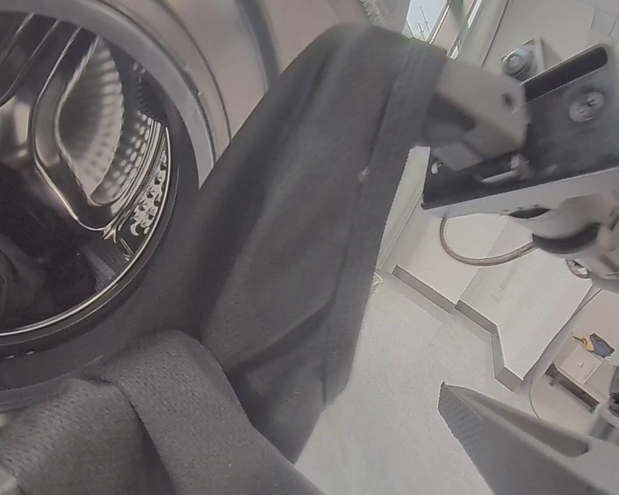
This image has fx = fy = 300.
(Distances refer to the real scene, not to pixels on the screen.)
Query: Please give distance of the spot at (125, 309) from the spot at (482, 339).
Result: 2.521 m
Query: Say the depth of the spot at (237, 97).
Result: 0.216 m
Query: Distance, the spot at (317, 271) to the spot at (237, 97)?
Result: 0.182 m
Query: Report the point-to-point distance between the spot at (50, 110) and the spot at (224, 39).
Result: 0.320 m
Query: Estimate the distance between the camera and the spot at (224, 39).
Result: 0.177 m
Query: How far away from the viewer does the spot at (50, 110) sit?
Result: 0.302 m
